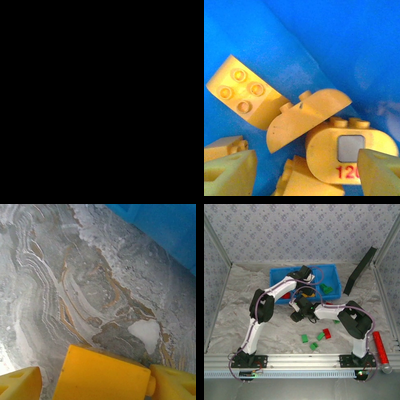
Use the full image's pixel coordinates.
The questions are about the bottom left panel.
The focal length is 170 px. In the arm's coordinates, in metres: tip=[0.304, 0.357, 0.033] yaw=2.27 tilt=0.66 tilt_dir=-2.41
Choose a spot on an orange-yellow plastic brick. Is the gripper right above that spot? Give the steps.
Orange-yellow plastic brick: pixel (99, 390)
Spot straight below the gripper: (95, 374)
Offset right in the picture ≈ 0.002 m
Offset up in the picture ≈ -0.004 m
Picture right, in the arm's axes = (cos(yaw), sin(yaw)) = (cos(2.27), sin(2.27)) = (-0.644, 0.765)
Picture up, in the arm's axes = (-sin(yaw), cos(yaw)) = (-0.765, -0.644)
Move = offset right × picture right + offset up × picture up = 0.002 × (-0.644, 0.765) + (-0.004) × (-0.765, -0.644) = (0.002, 0.004) m
New position = tip + move = (0.304, 0.357) + (0.002, 0.004) = (0.306, 0.361) m
Distance to move = √(0.002² + 0.004²) = 0.004 m
Lined up (within 0.02 m)? 0.004 < 0.02, so yes
